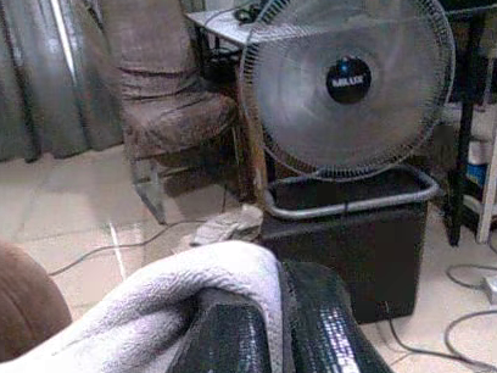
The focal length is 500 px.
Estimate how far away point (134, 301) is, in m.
0.10
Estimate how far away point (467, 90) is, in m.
1.31
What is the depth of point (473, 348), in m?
1.14
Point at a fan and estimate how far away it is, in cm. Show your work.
Position in the image: (347, 62)
Endpoints: (241, 70), (453, 70)
Apparent size = 453 − 241 = 212 px
Physical size ≈ 44.6 cm
Distance from the camera = focal length × physical size / apparent size = 500 × 44.6 / 212 = 105.2 cm
